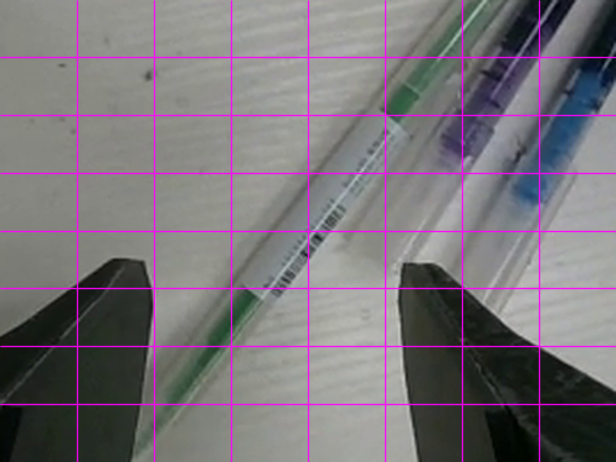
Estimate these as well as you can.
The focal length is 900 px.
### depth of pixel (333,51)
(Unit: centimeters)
19.4 cm

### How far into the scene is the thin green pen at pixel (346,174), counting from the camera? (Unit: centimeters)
19.9 cm

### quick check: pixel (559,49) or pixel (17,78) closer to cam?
pixel (17,78)

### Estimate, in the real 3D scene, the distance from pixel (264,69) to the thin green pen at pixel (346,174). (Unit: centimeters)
3.0 cm

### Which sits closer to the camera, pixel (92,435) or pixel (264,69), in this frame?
pixel (92,435)

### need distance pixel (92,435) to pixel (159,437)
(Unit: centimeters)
9.3 cm

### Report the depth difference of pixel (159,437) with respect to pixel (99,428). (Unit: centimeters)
8.6 cm

